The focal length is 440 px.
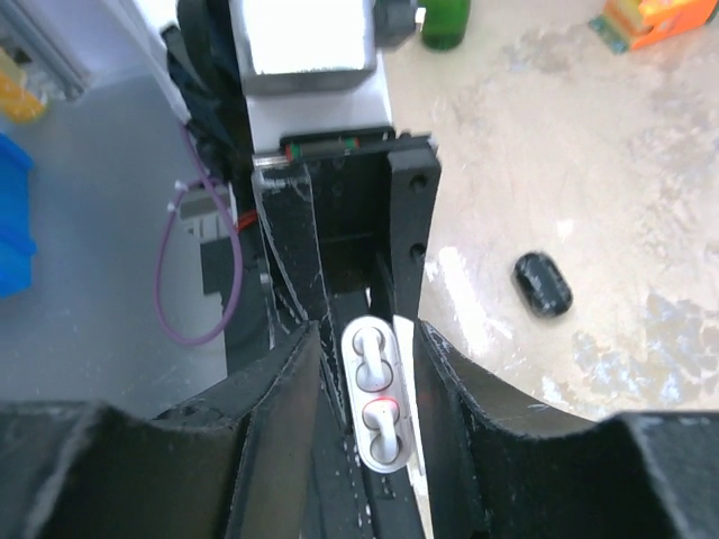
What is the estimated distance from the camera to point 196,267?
1.582ft

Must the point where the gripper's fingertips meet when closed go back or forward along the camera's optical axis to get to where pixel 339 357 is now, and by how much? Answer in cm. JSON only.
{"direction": "forward", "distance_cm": 4.4}

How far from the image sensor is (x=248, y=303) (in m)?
0.45

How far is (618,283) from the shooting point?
1.397 feet

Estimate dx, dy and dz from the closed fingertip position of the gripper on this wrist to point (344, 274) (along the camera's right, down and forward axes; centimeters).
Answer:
(-1.1, -1.9, 7.7)

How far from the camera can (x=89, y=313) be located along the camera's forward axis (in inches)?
18.65

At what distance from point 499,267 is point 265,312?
0.791ft

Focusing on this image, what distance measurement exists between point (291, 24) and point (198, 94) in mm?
179

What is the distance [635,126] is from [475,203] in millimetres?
211

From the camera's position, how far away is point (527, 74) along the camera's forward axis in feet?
1.81

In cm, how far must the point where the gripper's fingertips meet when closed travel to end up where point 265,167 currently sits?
7.2

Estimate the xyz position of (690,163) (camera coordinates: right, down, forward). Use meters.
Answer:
(0.348, -0.122, 0.472)

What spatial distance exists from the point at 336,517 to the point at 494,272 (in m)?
0.27

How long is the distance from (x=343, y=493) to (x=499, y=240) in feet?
0.94

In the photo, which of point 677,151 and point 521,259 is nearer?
point 521,259

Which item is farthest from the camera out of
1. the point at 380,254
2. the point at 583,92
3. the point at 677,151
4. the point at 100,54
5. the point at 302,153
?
the point at 100,54

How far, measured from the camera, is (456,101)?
1.790 ft

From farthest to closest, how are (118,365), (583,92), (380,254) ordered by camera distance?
(583,92) > (118,365) > (380,254)

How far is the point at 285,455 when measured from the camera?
86 millimetres

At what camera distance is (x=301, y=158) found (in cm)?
17.2

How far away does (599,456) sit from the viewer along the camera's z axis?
3.4 cm

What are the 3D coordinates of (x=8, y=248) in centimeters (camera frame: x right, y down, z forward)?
(-39.5, -3.0, 47.8)

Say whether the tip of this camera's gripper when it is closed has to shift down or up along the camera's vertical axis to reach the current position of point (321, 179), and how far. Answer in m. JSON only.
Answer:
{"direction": "up", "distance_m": 0.058}

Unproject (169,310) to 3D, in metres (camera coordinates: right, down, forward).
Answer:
(-0.211, 0.036, 0.465)

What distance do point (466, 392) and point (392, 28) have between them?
0.356 ft

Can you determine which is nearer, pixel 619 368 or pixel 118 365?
pixel 619 368

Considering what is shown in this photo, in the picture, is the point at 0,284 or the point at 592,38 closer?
the point at 0,284
